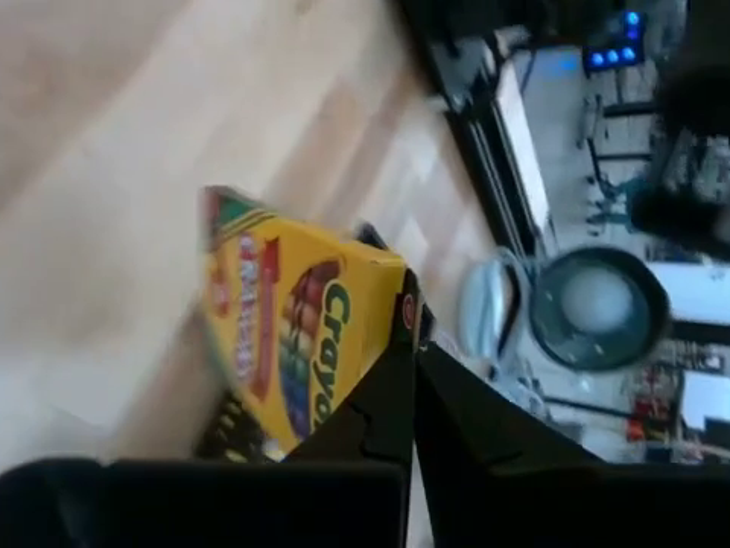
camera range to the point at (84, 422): 20.1cm
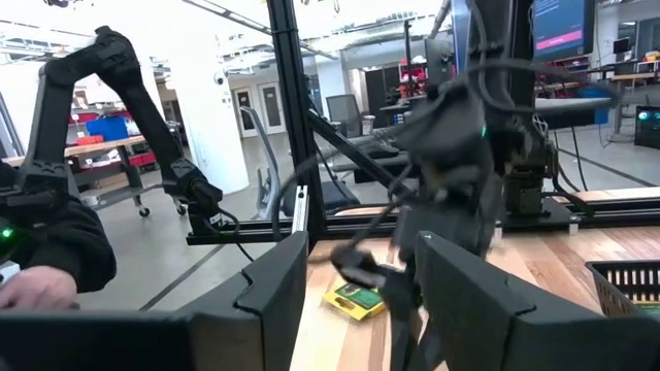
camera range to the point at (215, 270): 249.0cm
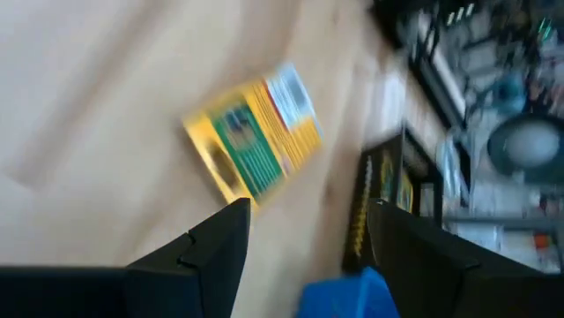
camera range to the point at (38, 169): 11.8cm
